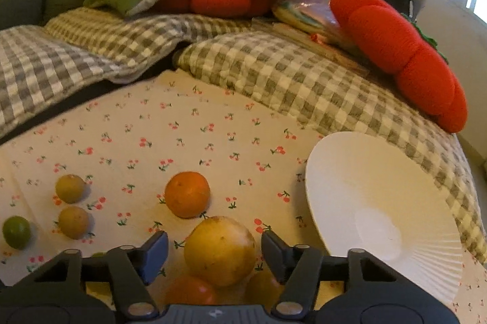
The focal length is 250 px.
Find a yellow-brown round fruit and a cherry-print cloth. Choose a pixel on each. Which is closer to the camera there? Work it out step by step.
Yellow-brown round fruit: pixel (219, 248), depth ≈ 15.2 cm
Cherry-print cloth: pixel (129, 140), depth ≈ 26.3 cm
Compare the depths: 15.2 < 26.3
Answer: yellow-brown round fruit
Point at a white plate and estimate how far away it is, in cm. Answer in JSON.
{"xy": [371, 198], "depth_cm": 22.8}
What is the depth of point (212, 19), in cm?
46.1
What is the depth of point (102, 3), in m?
0.492
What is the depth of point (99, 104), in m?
0.304
